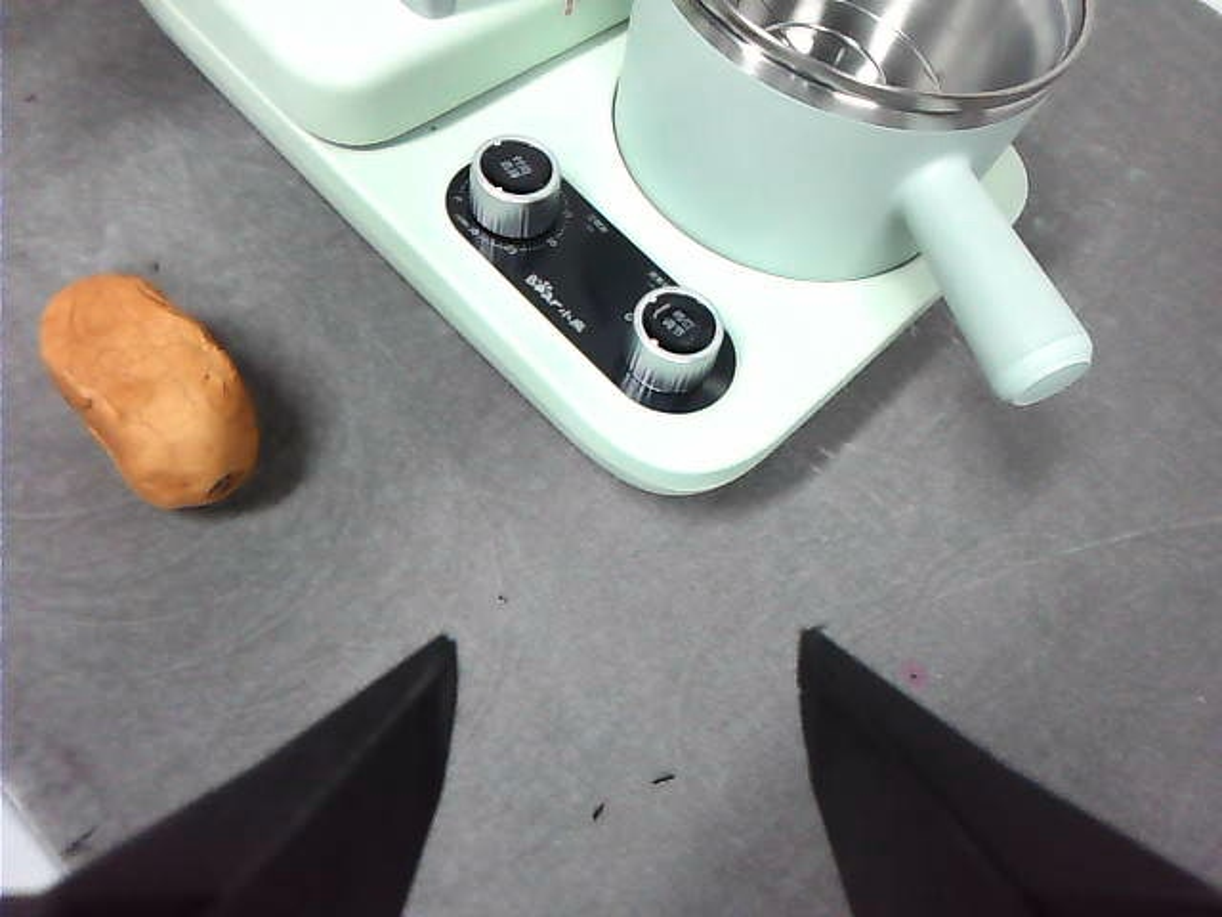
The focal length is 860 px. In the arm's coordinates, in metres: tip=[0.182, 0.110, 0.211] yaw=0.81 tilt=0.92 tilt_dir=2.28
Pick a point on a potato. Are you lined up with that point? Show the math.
Potato: pixel (138, 367)
Where the gripper would land if lowered straight down: (542, 843)
Offset right in the image ≈ -0.146 m
Offset up in the image ≈ 0.134 m
Image right, in the arm's axes = (cos(yaw), sin(yaw)) = (cos(0.81), sin(0.81)) = (0.689, 0.724)
Image up, in the arm's axes = (-sin(yaw), cos(yaw)) = (-0.724, 0.689)
Move = offset right * image right + offset up * image up = -0.146 * (0.689, 0.724) + 0.134 * (-0.724, 0.689) = (-0.198, -0.013) m
Target = tip + move = (0.182, 0.110) + (-0.198, -0.013) = (-0.016, 0.097) m
Distance to move = sqrt((-0.198)^2 + (-0.013)^2) = 0.198 m
Lined up (within 0.02 m)? 0.198 >= 0.02, so no
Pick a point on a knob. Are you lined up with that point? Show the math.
Knob: pixel (516, 172)
Where the gripper would land if lowered straight down: (542, 843)
Offset right in the image ≈ -0.029 m
Offset up in the image ≈ 0.213 m
Image right, in the arm's axes = (cos(yaw), sin(yaw)) = (cos(0.81), sin(0.81)) = (0.689, 0.724)
Image up, in the arm's axes = (-sin(yaw), cos(yaw)) = (-0.724, 0.689)
Move = offset right * image right + offset up * image up = -0.029 * (0.689, 0.724) + 0.213 * (-0.724, 0.689) = (-0.174, 0.126) m
Target = tip + move = (0.182, 0.110) + (-0.174, 0.126) = (0.008, 0.236) m
Distance to move = sqrt((-0.174)^2 + 0.126^2) = 0.215 m
Lined up (within 0.02 m)? 0.215 >= 0.02, so no
